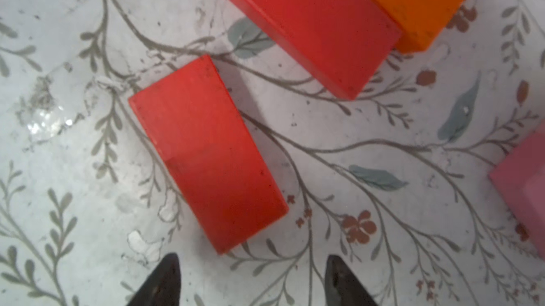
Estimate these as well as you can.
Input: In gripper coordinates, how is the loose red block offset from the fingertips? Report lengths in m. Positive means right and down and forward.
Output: -0.016, -0.036, +0.016
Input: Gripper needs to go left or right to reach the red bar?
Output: right
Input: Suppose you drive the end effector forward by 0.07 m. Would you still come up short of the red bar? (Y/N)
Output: N
